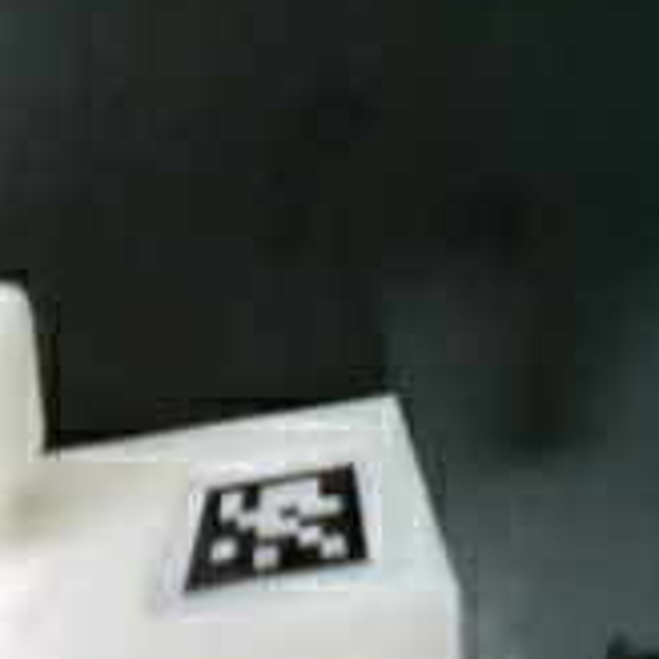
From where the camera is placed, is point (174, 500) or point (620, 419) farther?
point (620, 419)

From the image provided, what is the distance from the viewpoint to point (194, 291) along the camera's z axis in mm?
101

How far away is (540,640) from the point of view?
0.365 ft

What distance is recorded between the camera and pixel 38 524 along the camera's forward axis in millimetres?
84

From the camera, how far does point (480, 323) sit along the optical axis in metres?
0.103

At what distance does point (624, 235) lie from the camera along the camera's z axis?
102 mm

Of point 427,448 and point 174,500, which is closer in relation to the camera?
point 174,500

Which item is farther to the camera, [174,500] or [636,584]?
[636,584]

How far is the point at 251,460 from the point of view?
9.2 centimetres

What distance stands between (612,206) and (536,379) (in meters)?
0.019

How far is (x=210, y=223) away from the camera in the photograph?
10.0cm

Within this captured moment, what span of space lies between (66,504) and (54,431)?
0.060ft

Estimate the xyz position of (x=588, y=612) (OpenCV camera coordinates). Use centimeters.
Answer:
(4.5, 2.8, 11.1)

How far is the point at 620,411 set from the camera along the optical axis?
106 millimetres

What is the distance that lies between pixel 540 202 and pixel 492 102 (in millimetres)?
12

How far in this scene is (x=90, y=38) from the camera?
0.096m

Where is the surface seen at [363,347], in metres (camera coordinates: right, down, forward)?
(0.006, 0.002, 0.103)

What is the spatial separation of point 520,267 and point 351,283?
1.07 inches

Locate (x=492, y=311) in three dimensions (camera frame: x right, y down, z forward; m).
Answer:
(0.026, -0.002, 0.103)

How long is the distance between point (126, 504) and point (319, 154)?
41mm

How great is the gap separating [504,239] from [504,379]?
0.013m
